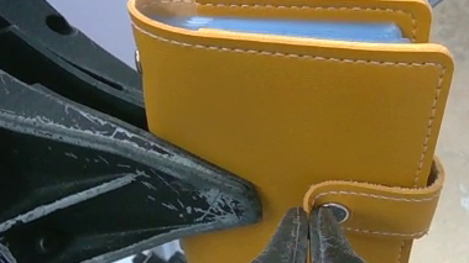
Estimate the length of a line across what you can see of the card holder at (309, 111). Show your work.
Physical span ~ 7.0 cm
Opposite edges: (168, 140), (437, 136)
Apparent span = sqrt((437 - 168)**2 + (140 - 136)**2) = 269 px
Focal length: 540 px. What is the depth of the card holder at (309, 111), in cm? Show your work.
Distance = focal length * physical span / apparent span = 540 * 7.0 / 269 = 14.1 cm
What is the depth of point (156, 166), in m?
0.143
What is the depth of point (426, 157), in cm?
13.2
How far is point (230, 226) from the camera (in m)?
0.155
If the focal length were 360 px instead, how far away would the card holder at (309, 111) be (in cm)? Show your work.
Distance = focal length * physical span / apparent span = 360 * 7.0 / 269 = 9.4 cm
